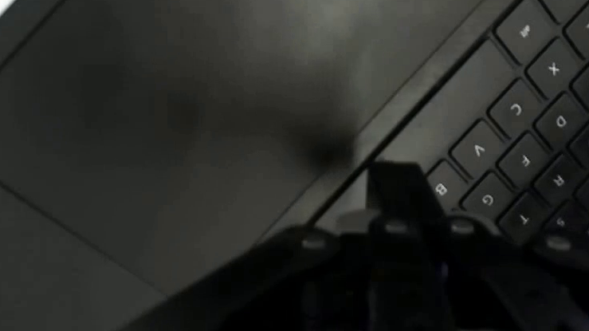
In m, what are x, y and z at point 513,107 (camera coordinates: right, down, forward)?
(0.077, -0.021, 0.205)

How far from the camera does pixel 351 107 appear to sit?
189mm

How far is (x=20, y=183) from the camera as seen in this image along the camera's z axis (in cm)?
16.8

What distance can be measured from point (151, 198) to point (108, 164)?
17 millimetres

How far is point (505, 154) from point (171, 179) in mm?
118

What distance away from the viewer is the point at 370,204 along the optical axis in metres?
0.154

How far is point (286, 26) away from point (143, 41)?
42 millimetres

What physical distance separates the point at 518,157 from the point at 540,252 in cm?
10.1

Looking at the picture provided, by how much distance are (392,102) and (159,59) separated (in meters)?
0.076

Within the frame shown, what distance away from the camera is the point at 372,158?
0.198 meters

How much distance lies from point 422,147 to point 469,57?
34 millimetres

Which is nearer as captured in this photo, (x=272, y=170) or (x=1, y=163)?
(x=1, y=163)

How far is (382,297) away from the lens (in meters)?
0.097

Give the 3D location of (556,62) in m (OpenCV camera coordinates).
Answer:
(0.092, -0.036, 0.205)

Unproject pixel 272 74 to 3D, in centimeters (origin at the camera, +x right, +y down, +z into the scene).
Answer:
(-0.7, -2.8, 17.8)

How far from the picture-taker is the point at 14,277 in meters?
0.177

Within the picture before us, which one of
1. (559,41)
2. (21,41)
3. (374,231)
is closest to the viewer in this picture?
(374,231)

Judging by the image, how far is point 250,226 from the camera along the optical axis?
193mm

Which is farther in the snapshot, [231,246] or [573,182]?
[573,182]

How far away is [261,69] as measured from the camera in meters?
0.177

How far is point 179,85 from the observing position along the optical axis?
6.75 inches

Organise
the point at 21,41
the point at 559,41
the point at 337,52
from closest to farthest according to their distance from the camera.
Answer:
1. the point at 21,41
2. the point at 337,52
3. the point at 559,41

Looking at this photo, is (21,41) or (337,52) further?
(337,52)
